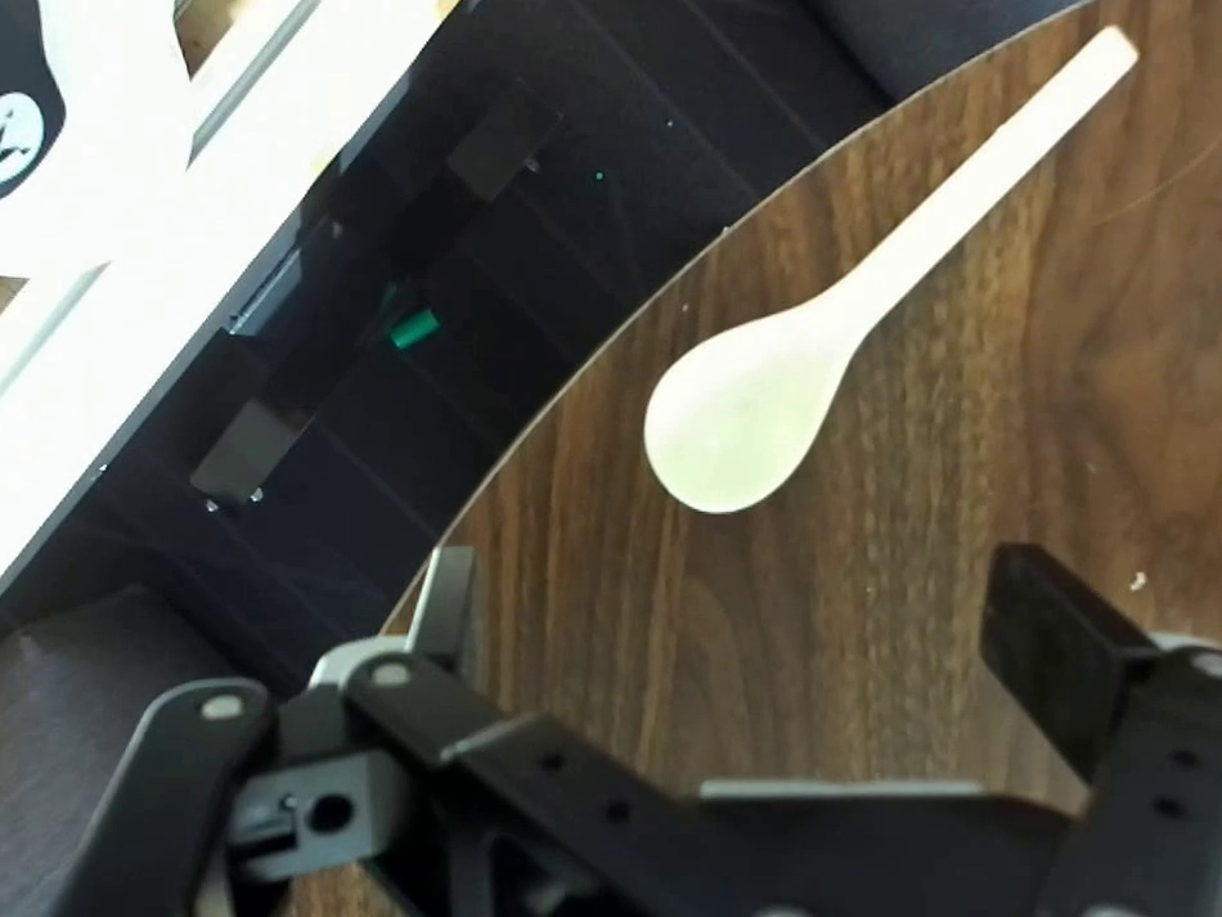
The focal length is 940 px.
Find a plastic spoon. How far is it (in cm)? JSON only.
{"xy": [744, 422], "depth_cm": 21.7}
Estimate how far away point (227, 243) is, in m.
0.457
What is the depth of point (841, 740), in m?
0.237
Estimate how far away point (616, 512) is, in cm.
22.6
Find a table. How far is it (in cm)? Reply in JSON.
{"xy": [1186, 353], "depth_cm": 23.1}
